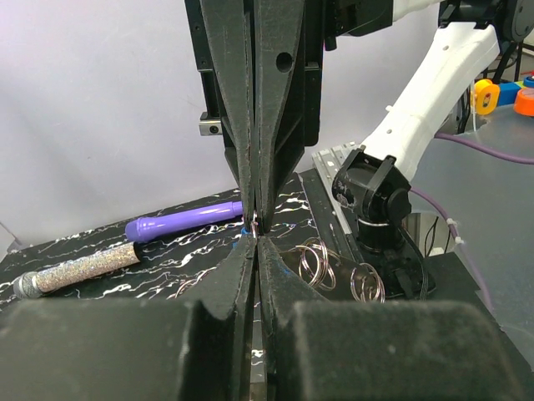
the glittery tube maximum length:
18.6 centimeters
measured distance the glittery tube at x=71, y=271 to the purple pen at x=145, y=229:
14.8 centimeters
